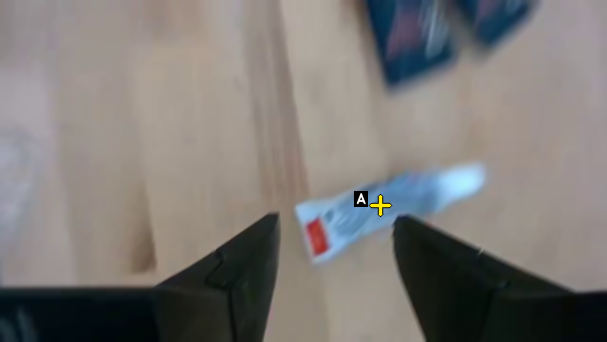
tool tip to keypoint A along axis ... 6.1 cm.
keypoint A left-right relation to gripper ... Right.
